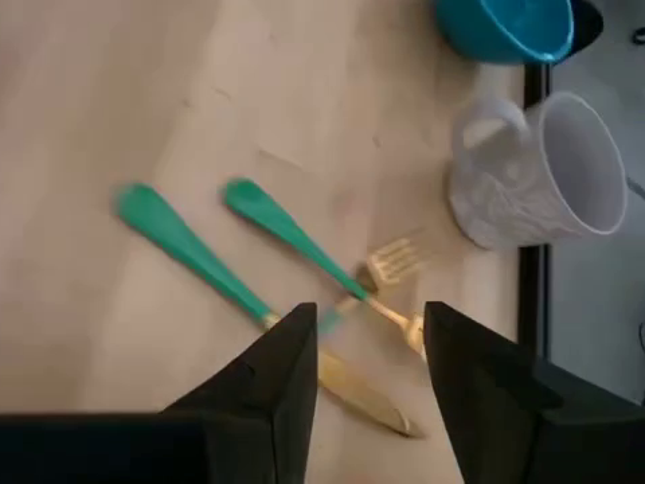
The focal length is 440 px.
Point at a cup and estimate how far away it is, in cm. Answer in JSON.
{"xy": [539, 170], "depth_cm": 27.4}
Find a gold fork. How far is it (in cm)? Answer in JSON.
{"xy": [394, 258], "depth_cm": 31.1}
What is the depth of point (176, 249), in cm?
22.8
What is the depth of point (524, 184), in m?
0.284
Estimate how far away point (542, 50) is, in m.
0.374
